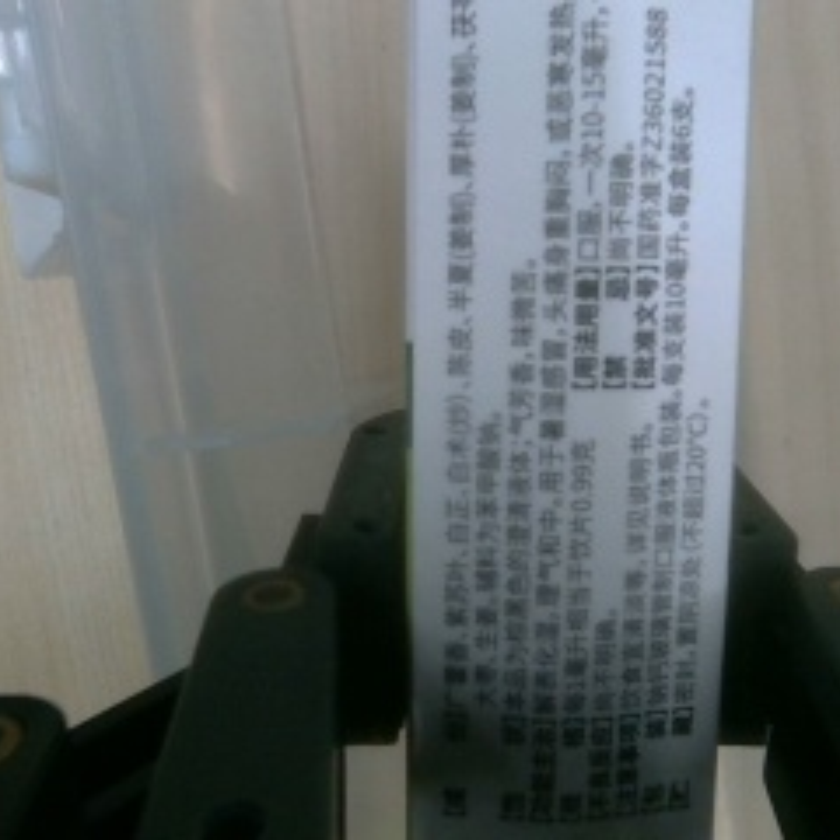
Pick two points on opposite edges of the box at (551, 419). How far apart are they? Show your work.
True size ~ 3.0 cm
Endpoints: (409, 416), (731, 423)
Apparent size = sqrt((731 - 409)**2 + (423 - 416)**2) = 322 px
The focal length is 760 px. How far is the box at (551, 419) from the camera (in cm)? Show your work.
Distance = focal length * true size / apparent size = 760 * 3.0 / 322 = 7.1 cm
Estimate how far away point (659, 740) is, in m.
0.075
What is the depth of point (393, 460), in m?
0.108
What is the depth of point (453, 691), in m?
0.073
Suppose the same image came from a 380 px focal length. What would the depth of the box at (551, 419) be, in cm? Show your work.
Distance = focal length * true size / apparent size = 380 * 3.0 / 322 = 3.5 cm
